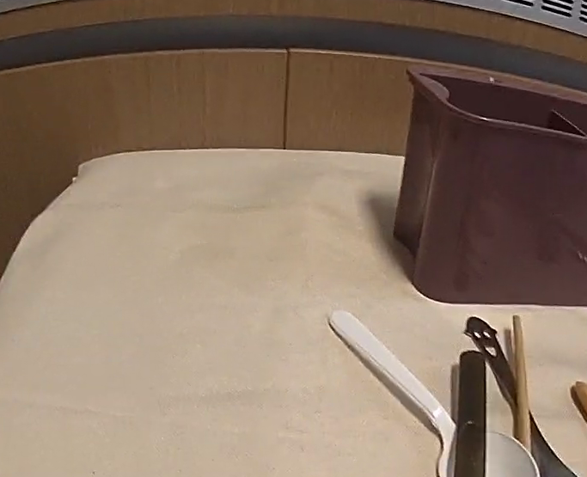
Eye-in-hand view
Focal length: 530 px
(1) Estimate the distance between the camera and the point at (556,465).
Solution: about 180 mm
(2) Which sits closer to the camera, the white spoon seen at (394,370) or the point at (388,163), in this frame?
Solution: the white spoon seen at (394,370)
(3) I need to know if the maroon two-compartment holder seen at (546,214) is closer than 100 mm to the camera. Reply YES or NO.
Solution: NO
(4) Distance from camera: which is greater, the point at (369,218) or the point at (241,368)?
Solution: the point at (369,218)
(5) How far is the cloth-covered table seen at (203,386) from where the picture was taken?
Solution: about 213 mm
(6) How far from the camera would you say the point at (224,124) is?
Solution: about 439 mm
